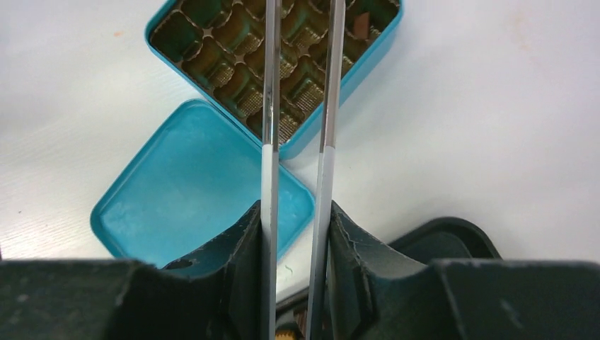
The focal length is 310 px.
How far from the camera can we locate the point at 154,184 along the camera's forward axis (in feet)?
1.076

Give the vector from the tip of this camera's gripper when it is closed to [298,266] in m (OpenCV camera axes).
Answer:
(0.002, 0.079, 0.156)

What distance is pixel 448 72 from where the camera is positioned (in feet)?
1.019

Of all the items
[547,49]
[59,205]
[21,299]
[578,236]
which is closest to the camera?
[21,299]

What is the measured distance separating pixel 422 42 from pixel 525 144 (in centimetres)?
14.3

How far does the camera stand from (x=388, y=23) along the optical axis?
0.937 ft

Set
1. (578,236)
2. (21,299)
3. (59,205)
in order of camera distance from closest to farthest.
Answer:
(21,299)
(578,236)
(59,205)

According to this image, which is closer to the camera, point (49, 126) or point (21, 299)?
point (21, 299)

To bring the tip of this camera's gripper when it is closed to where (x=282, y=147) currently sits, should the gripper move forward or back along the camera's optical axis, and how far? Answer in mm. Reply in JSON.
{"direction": "forward", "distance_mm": 113}

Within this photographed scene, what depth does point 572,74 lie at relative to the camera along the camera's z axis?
0.978ft

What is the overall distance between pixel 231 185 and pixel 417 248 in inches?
7.70

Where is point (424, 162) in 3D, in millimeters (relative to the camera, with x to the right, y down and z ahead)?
(125, -9, 303)

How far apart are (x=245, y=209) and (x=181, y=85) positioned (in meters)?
0.157

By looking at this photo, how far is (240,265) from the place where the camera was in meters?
0.078

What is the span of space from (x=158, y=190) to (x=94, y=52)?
185 millimetres

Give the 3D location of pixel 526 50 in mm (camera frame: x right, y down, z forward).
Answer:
(229, -121, 305)

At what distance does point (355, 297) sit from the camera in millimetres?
67

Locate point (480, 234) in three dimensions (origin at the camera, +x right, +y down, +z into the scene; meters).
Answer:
(0.161, 0.056, 0.270)

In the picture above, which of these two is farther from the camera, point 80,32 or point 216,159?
point 80,32

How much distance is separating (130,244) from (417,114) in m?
0.329

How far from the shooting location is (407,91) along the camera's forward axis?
1.026ft

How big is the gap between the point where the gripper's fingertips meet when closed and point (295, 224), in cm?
16.2

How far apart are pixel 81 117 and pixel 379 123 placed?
334 mm

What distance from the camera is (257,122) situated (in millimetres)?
298

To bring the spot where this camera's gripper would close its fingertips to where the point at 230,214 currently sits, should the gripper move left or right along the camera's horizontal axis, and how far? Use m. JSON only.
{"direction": "left", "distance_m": 0.069}

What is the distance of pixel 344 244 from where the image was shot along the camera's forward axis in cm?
9.0

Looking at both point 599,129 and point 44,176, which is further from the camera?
point 44,176
